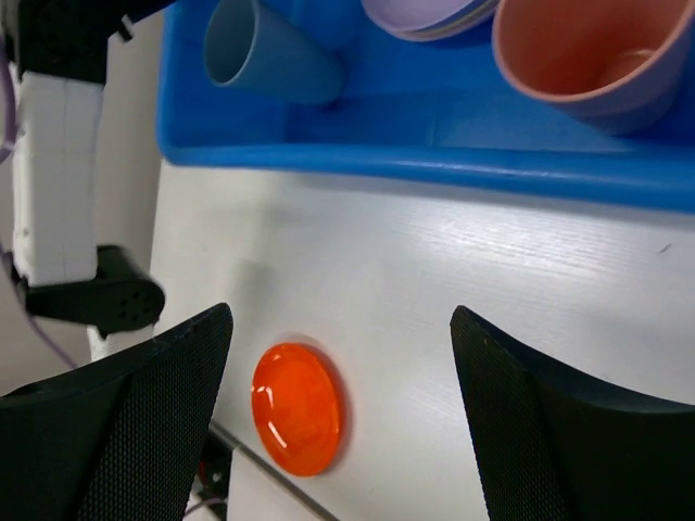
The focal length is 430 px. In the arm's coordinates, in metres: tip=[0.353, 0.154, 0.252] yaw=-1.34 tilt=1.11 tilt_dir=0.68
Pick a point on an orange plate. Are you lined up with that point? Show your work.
Orange plate: at (295, 391)
Going straight down, the gripper lands at: (553, 298)
Offset right in the picture: about -0.289 m
Offset up in the picture: about -0.115 m
Picture right, in the arm's axes = (cos(yaw), sin(yaw)) = (cos(-1.34), sin(-1.34)) = (0.229, -0.973)
Picture up, in the arm's axes = (-sin(yaw), cos(yaw)) = (0.973, 0.229)
Move = offset right * picture right + offset up * picture up = -0.289 * (0.229, -0.973) + (-0.115) * (0.973, 0.229) = (-0.178, 0.255) m
New position = tip + move = (0.353, 0.154) + (-0.178, 0.255) = (0.175, 0.409) m
Length of the move = sqrt((-0.178)^2 + 0.255^2) = 0.311 m
Lined up (within 0.02 m)? 0.311 >= 0.02, so no
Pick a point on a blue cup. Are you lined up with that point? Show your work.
Blue cup: at (256, 53)
Going straight down, the gripper lands at: (553, 298)
Offset right in the picture: about -0.198 m
Offset up in the picture: about 0.211 m
Picture right, in the arm's axes = (cos(yaw), sin(yaw)) = (cos(-1.34), sin(-1.34)) = (0.229, -0.973)
Picture up, in the arm's axes = (-sin(yaw), cos(yaw)) = (0.973, 0.229)
Move = offset right * picture right + offset up * picture up = -0.198 * (0.229, -0.973) + 0.211 * (0.973, 0.229) = (0.160, 0.241) m
New position = tip + move = (0.353, 0.154) + (0.160, 0.241) = (0.513, 0.395) m
Length of the move = sqrt(0.160^2 + 0.241^2) = 0.289 m
Lined up (within 0.02 m)? 0.289 >= 0.02, so no
